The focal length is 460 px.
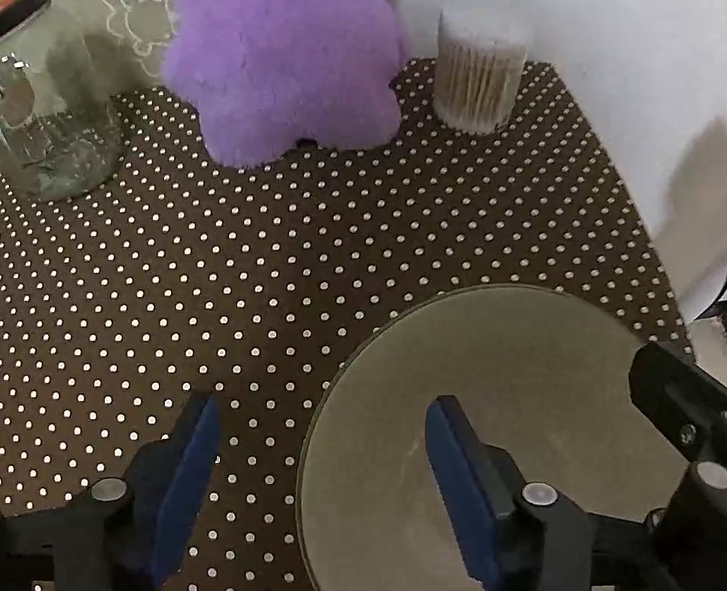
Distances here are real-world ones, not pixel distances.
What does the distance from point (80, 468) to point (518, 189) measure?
28.0cm

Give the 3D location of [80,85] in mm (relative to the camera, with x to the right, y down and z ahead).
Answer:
(-160, -121, 209)

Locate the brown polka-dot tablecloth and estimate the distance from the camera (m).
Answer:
(181,283), 0.227 m

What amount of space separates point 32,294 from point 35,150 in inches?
3.36

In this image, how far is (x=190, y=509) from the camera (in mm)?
85

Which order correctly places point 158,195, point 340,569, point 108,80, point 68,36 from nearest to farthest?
point 340,569 < point 68,36 < point 158,195 < point 108,80

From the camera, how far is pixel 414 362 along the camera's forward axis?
14.2cm

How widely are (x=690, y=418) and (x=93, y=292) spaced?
0.868 ft

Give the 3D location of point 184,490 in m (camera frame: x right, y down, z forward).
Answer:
(-0.035, 0.040, 0.083)

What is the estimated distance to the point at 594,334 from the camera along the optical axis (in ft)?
0.465

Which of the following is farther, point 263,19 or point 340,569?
point 263,19

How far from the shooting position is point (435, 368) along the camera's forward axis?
14.6cm

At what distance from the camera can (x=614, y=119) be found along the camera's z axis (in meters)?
0.414

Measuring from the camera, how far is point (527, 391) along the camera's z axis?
0.154 m

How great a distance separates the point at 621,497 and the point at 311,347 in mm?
147

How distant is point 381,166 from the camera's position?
0.877 ft

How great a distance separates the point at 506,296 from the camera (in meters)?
0.146

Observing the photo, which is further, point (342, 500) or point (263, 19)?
point (263, 19)
